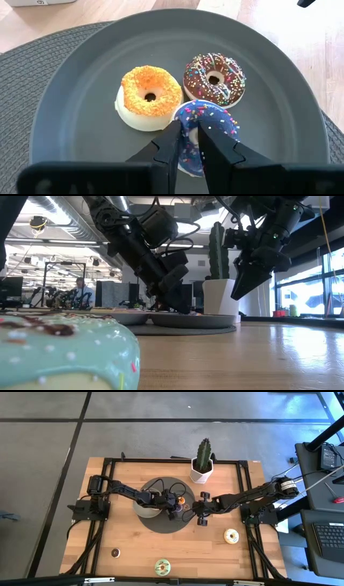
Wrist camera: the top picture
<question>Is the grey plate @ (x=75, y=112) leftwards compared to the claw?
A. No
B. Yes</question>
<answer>B.</answer>
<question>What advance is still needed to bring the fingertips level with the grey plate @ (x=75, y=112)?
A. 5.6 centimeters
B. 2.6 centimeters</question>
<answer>B.</answer>
